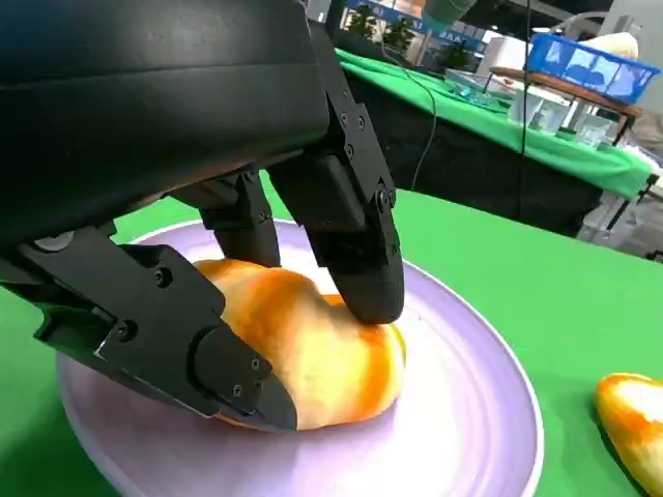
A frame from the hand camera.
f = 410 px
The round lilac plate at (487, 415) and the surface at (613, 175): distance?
30.5 in

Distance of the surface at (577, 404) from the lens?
8.6 in

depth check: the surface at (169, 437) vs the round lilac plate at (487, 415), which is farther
the round lilac plate at (487, 415)

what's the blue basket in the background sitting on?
The blue basket is on a brown board or stand above the green-covered table at the back.

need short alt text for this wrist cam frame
Black robotic gripper over a bread roll

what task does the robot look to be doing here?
Grasping or placing bread

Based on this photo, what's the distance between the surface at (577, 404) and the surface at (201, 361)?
8.4 in

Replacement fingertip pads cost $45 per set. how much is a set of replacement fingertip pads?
$45

